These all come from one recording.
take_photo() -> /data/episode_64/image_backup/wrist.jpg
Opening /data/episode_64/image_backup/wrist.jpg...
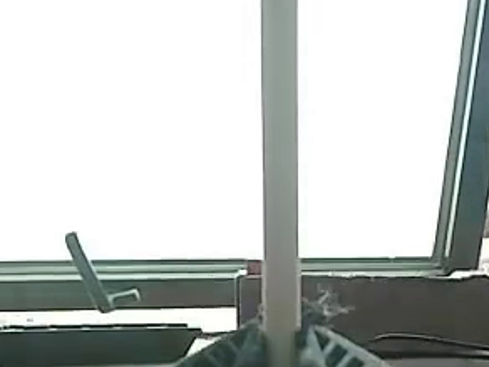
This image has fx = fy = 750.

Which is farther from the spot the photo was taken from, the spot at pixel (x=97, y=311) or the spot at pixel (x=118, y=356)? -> the spot at pixel (x=97, y=311)
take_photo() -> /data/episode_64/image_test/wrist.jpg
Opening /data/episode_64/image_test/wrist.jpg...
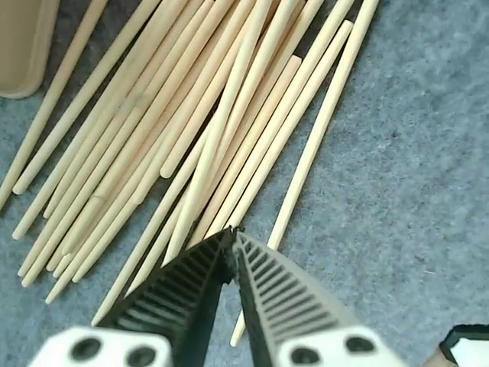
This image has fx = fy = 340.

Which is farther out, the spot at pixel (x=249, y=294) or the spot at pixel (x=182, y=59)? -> the spot at pixel (x=182, y=59)
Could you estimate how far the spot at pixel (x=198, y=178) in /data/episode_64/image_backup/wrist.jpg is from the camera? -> 87.0 cm
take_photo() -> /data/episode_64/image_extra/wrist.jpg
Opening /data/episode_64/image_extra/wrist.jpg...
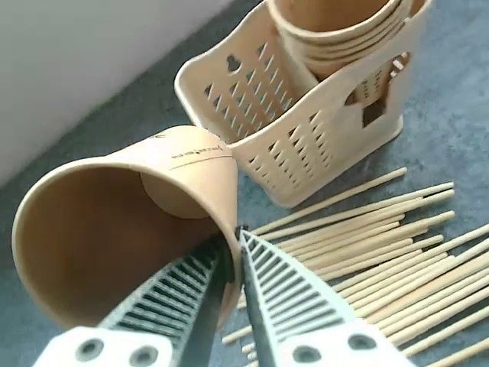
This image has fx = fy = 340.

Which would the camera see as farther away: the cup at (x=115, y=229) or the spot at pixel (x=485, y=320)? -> the spot at pixel (x=485, y=320)
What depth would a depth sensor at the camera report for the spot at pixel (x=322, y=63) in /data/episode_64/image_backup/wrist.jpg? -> 86.7 cm
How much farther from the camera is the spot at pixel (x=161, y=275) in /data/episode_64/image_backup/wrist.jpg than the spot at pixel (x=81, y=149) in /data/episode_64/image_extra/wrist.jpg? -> 39.8 cm
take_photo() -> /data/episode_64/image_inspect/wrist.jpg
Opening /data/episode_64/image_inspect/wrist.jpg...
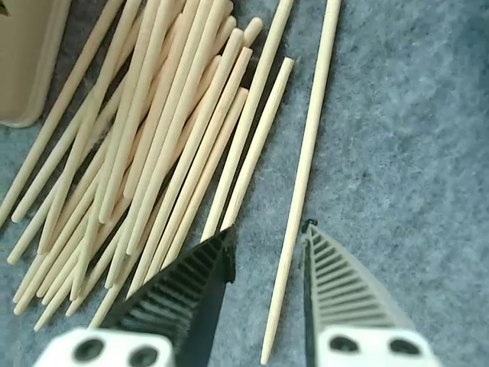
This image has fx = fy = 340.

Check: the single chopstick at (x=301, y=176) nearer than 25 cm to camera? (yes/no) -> yes
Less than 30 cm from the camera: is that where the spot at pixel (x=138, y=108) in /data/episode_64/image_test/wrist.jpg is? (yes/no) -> yes
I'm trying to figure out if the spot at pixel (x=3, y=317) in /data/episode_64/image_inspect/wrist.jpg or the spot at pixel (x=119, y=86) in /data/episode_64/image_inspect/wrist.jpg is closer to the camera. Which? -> the spot at pixel (x=119, y=86) in /data/episode_64/image_inspect/wrist.jpg
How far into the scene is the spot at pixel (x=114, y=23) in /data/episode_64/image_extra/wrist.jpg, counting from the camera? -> 39.6 cm
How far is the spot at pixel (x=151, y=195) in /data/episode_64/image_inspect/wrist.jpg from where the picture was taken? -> 17.2 cm
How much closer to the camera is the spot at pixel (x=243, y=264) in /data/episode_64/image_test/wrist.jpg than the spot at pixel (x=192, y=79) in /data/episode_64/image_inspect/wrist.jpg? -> 4.4 cm
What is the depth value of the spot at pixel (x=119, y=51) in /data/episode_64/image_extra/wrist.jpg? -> 42.7 cm
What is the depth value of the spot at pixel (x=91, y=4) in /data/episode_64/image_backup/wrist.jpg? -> 80.0 cm
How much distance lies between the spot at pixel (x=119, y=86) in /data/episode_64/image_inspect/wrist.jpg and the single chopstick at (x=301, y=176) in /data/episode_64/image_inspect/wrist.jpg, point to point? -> 9.9 cm
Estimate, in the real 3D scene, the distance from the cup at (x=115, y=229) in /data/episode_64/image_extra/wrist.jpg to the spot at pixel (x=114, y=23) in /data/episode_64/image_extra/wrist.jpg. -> 32.3 cm
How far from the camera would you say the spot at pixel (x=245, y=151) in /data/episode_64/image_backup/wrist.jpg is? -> 87.5 cm
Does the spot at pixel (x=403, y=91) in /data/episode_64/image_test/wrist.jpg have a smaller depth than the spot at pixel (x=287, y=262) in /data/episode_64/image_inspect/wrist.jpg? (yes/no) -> yes
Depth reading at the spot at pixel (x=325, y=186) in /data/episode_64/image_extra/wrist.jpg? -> 33.1 cm
